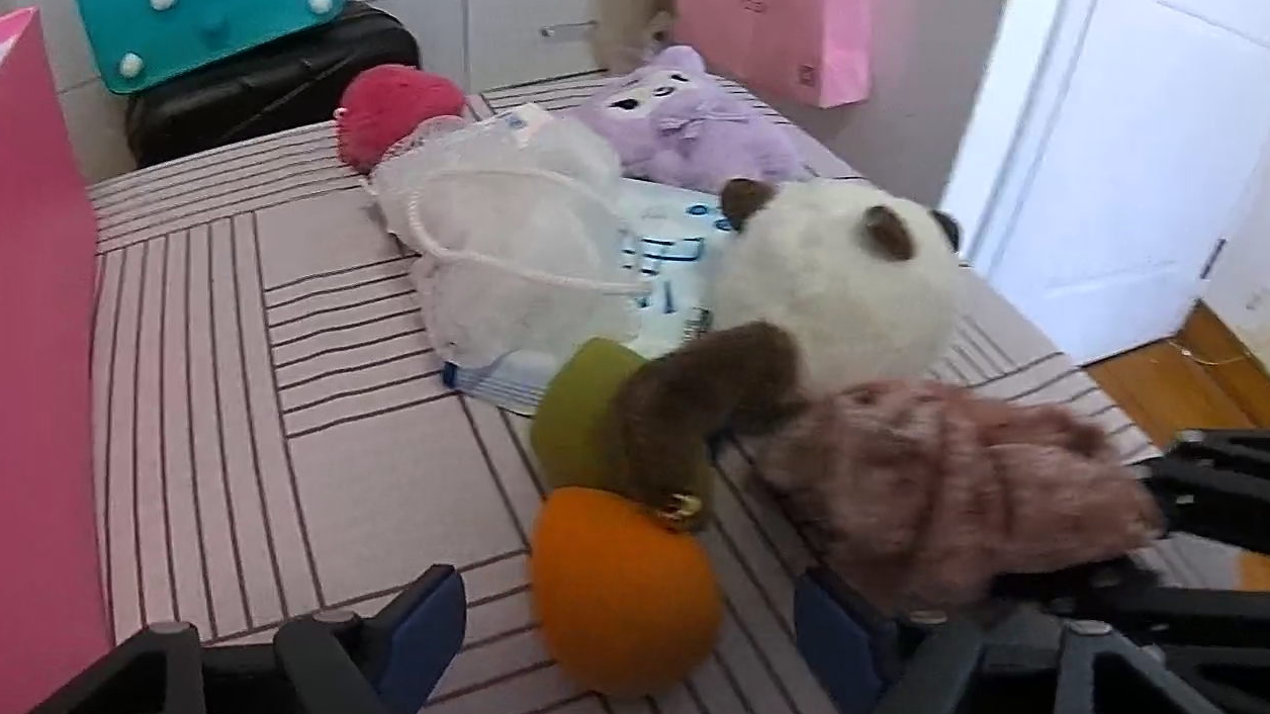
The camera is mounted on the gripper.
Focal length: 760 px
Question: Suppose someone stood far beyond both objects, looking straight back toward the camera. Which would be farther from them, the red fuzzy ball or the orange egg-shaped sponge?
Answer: the orange egg-shaped sponge

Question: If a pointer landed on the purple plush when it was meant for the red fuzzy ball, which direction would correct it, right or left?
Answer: left

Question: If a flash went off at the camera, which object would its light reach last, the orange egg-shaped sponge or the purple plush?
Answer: the purple plush

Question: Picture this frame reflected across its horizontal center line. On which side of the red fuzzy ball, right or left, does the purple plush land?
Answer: right

